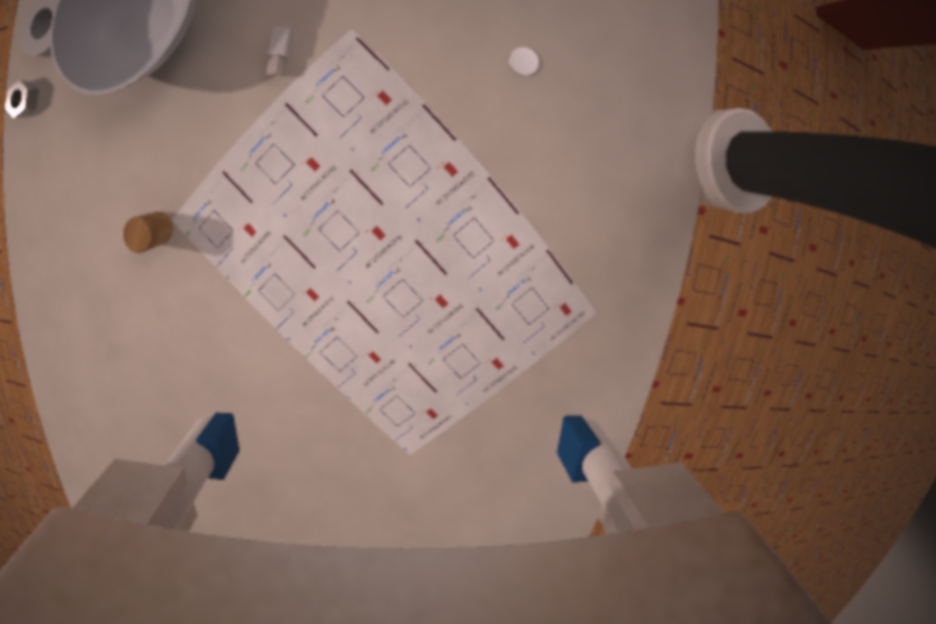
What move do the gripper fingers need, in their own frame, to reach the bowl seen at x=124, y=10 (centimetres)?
Left by 23.5 cm, then up by 24.8 cm, then forward by 22.0 cm
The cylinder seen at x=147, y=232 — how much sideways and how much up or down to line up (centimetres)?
Left by 19.4 cm, then up by 4.9 cm
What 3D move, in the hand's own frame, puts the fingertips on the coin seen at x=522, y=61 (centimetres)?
Right by 9.1 cm, then up by 17.1 cm, then forward by 21.3 cm
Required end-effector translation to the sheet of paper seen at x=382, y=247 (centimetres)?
Left by 1.3 cm, then up by 2.6 cm, then forward by 22.5 cm
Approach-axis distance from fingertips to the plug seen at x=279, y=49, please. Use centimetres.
Roughly 20.9 cm
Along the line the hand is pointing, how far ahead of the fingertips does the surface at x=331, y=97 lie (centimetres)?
Roughly 22.1 cm
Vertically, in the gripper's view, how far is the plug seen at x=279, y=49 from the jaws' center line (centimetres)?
Up by 18.0 cm
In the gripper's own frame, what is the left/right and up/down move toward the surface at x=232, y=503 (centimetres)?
Left by 18.3 cm, then down by 24.4 cm
